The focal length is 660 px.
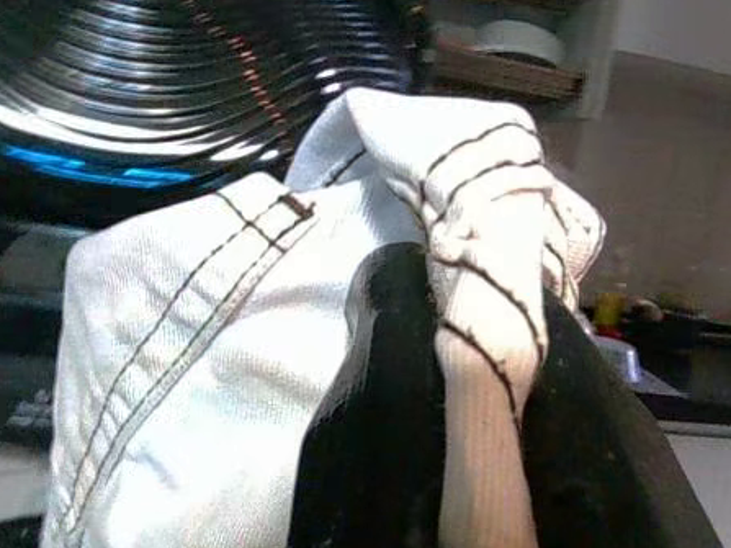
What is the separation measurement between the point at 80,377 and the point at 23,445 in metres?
0.42

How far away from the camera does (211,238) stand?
0.383 feet

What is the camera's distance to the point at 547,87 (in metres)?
1.14

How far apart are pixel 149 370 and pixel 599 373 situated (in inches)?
3.31

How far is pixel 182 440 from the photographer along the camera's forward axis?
0.12m

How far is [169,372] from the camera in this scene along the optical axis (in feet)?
0.39

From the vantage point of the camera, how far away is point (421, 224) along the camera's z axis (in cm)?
7.8

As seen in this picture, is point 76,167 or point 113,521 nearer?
point 113,521

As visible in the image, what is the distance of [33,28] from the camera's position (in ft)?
1.62

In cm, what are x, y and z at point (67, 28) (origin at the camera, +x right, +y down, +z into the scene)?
(-22.4, -18.5, 50.0)

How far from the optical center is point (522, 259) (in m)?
0.07

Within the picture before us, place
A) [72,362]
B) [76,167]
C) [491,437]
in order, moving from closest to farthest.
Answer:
[491,437] → [72,362] → [76,167]

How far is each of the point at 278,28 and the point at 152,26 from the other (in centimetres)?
9.8

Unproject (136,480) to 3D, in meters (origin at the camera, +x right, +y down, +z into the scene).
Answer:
(-0.039, 0.035, 0.118)

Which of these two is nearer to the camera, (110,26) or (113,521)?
(113,521)

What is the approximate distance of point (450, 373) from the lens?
6.1 centimetres

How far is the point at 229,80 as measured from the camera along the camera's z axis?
0.53 m

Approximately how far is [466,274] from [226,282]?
5.9 cm

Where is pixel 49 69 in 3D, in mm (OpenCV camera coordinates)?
(-234, -152, 495)

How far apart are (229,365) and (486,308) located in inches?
2.47

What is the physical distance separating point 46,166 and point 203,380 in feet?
1.44

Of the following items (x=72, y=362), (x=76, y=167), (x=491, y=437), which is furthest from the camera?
(x=76, y=167)

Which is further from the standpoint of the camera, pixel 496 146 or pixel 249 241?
pixel 249 241
